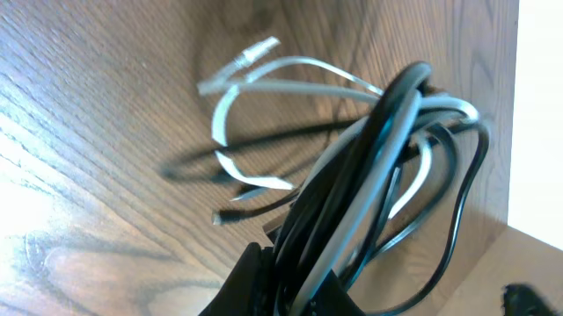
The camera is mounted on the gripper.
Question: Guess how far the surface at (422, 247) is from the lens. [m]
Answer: 0.553 m from the camera.

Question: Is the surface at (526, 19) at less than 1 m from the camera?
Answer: Yes.

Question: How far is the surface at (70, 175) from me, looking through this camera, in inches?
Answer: Somewhere near 7.1 in.

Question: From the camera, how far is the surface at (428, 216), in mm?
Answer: I'd estimate 512 mm.

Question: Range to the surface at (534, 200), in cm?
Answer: It's about 68.6 cm away.

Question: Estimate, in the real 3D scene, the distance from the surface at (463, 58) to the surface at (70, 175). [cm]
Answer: Somewhere around 44.2 cm.

